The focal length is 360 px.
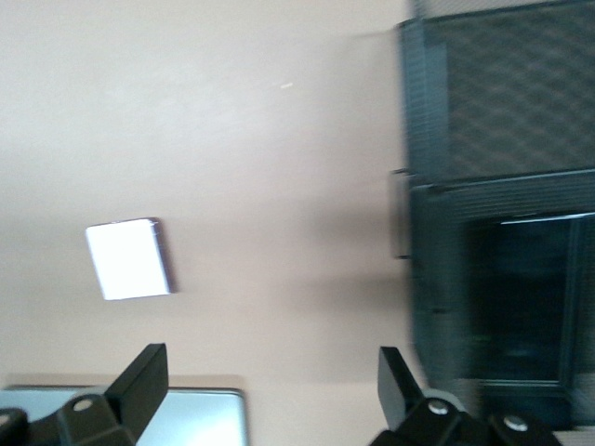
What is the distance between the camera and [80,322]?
1.365 ft

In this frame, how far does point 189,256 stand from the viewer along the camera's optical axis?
39.0 centimetres

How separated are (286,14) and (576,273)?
1.041ft

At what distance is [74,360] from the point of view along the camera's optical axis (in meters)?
0.43

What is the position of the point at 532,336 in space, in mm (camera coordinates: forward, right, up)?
(248, 162, -78)

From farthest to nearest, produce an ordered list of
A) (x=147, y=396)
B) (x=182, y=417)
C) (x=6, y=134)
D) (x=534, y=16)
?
(x=182, y=417) > (x=6, y=134) > (x=534, y=16) > (x=147, y=396)

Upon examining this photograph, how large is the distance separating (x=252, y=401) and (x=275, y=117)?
322mm

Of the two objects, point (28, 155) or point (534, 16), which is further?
point (28, 155)

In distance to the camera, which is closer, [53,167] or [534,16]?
[534,16]

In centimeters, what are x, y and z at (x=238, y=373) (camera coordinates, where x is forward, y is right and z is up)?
(41.4, -7.1, -17.3)

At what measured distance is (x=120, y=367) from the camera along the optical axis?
42.4 centimetres

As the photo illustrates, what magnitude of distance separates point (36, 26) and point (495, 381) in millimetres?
517

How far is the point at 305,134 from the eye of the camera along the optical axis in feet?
1.17

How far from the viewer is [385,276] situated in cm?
37.8

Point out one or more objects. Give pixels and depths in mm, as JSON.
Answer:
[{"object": "basket", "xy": [502, 139], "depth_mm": 342}]

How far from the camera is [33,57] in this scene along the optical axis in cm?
36.0

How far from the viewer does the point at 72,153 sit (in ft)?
1.24

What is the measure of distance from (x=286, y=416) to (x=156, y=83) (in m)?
0.39
